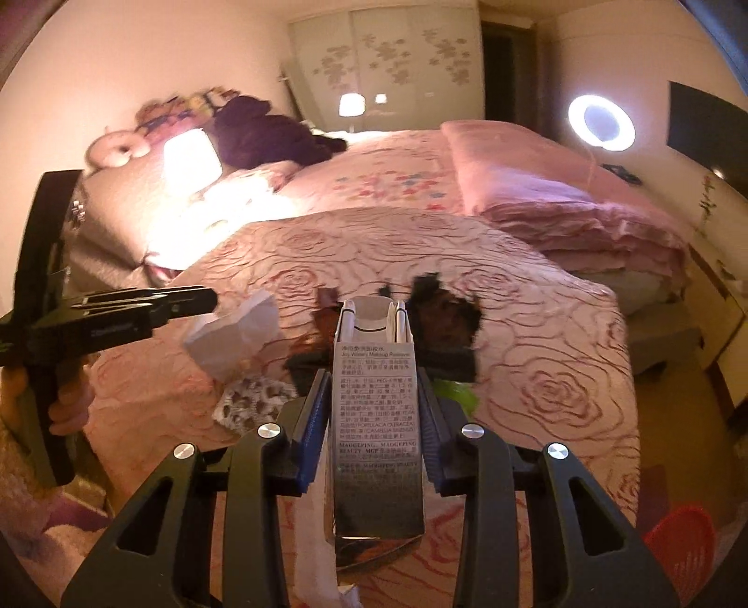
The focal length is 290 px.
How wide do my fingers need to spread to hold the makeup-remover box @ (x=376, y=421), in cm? 3.0
